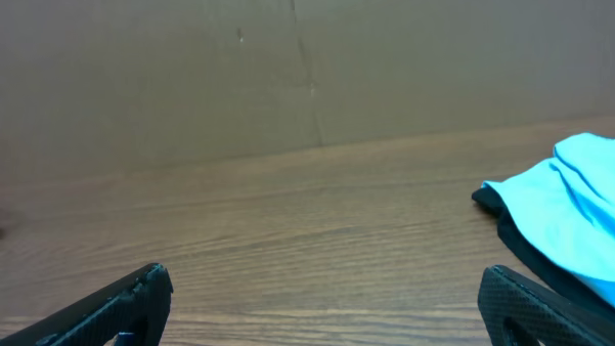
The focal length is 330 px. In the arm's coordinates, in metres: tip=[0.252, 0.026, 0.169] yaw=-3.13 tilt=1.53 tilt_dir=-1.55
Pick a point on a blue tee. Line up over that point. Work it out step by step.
Blue tee: pixel (604, 208)
Spot straight below the gripper: below the image
Error right in the image ≈ 0.250 m
Error up in the image ≈ 0.201 m
Image right, in the arm's axes = (cos(yaw), sin(yaw)) = (cos(-3.13), sin(-3.13)) = (-1.000, -0.012)
Image up, in the arm's axes = (-sin(yaw), cos(yaw)) = (0.012, -1.000)
Move = error right × image right + error up × image up = 0.250 × (-1.000, -0.012) + 0.201 × (0.012, -1.000) = (-0.248, -0.204) m
Target = tip + move = (0.252, 0.026) + (-0.248, -0.204) = (0.004, -0.178) m
Length of the move = √((-0.248)² + (-0.204)²) = 0.321 m
Already lined up (within 0.02 m)? 0.321 ≥ 0.02, so no
